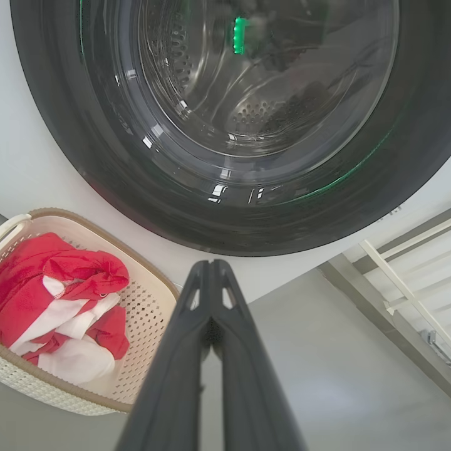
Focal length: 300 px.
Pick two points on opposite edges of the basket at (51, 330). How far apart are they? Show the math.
True size ≈ 25.3 cm
Opposite edges: (22, 393), (99, 228)
Apparent size = √((99 - 22)² + (393 - 228)²) = 182 px
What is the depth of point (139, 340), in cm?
56.2
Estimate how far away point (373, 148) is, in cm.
35.0
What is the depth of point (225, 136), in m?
0.421
